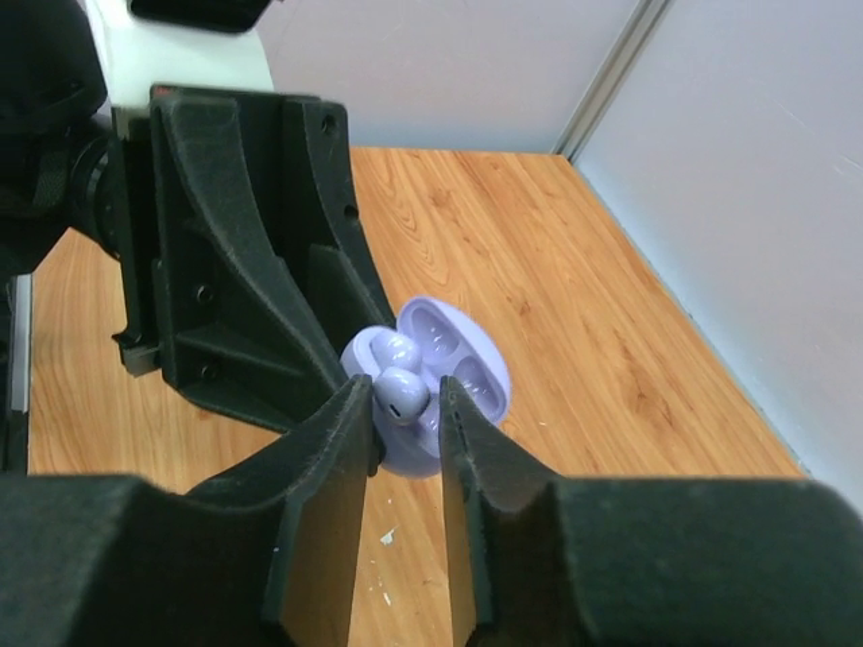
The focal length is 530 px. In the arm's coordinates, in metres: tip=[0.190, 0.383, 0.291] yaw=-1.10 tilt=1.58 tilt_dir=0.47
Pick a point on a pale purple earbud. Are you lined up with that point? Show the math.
Pale purple earbud: pixel (402, 396)
Spot straight below the gripper: (403, 391)
Offset right in the picture ~ 0.000 m
Offset up in the picture ~ -0.001 m
Picture right, in the arm's axes = (cos(yaw), sin(yaw)) = (cos(-1.10), sin(-1.10)) = (0.454, -0.891)
Picture up, in the arm's axes = (-sin(yaw), cos(yaw)) = (0.891, 0.454)
Move = offset right * picture right + offset up * picture up = 0.000 * (0.454, -0.891) + (-0.001) * (0.891, 0.454) = (-0.001, 0.000) m
Target = tip + move = (0.190, 0.383) + (-0.001, 0.000) = (0.189, 0.383) m
Length of the move = sqrt((-0.001)**2 + 0.000**2) = 0.001 m
Lined up (within 0.02 m)? 0.001 < 0.02, so yes
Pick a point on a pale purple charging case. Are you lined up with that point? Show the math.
Pale purple charging case: pixel (456, 347)
Spot straight below the gripper: (403, 391)
Offset right in the picture ~ 0.015 m
Offset up in the picture ~ 0.017 m
Picture right, in the arm's axes = (cos(yaw), sin(yaw)) = (cos(-1.10), sin(-1.10)) = (0.454, -0.891)
Picture up, in the arm's axes = (-sin(yaw), cos(yaw)) = (0.891, 0.454)
Move = offset right * picture right + offset up * picture up = 0.015 * (0.454, -0.891) + 0.017 * (0.891, 0.454) = (0.022, -0.006) m
Target = tip + move = (0.190, 0.383) + (0.022, -0.006) = (0.212, 0.377) m
Length of the move = sqrt(0.022**2 + (-0.006)**2) = 0.023 m
Lined up (within 0.02 m)? 0.023 >= 0.02, so no
